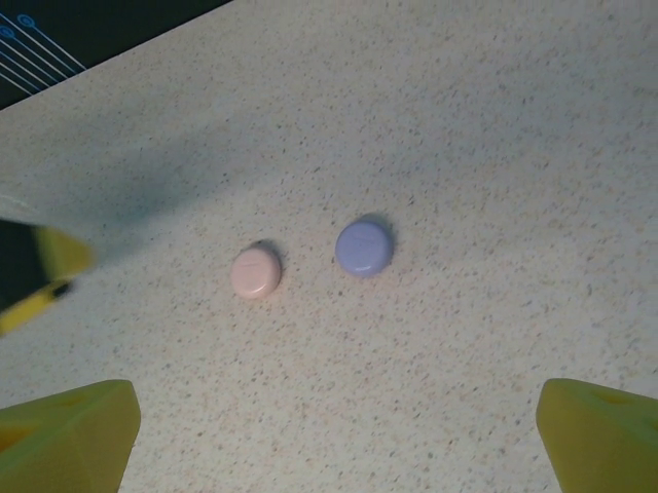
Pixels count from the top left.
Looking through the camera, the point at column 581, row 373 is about 0.279 m away.
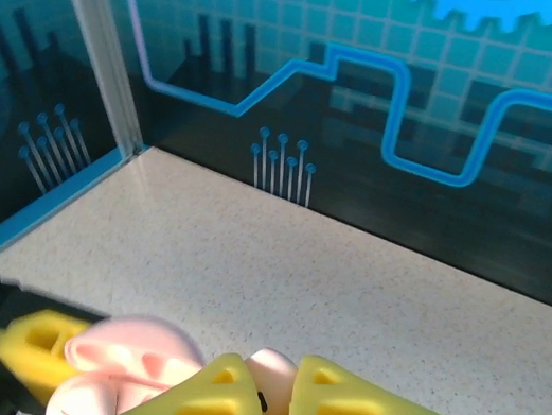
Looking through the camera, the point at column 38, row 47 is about 0.693 m away.
